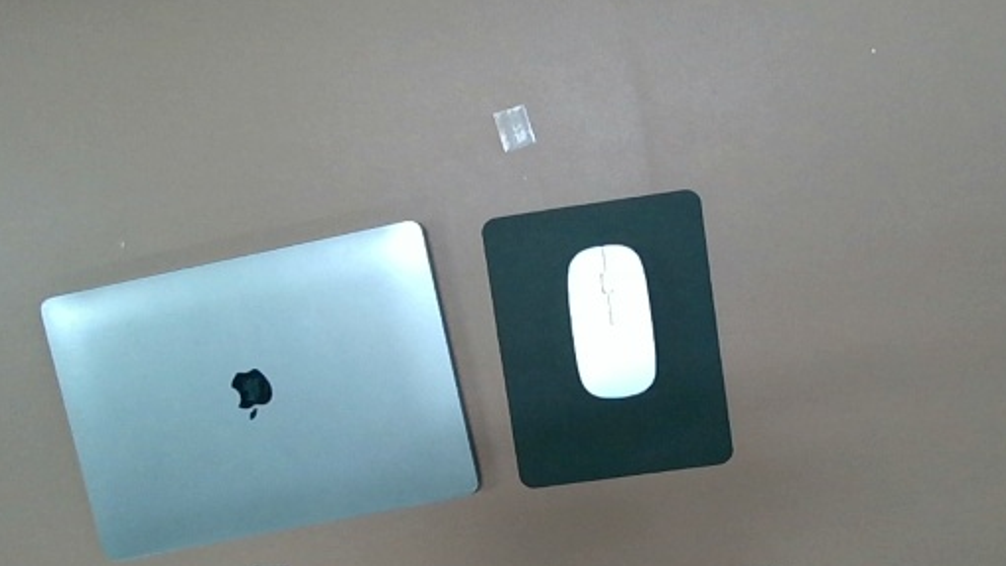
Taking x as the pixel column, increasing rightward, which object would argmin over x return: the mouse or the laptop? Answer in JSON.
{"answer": "the laptop"}

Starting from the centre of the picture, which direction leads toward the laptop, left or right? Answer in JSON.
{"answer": "left"}

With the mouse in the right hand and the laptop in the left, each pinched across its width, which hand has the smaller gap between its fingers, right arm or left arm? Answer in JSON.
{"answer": "right arm"}

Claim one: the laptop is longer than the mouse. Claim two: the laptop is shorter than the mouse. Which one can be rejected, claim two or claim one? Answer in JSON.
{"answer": "claim two"}

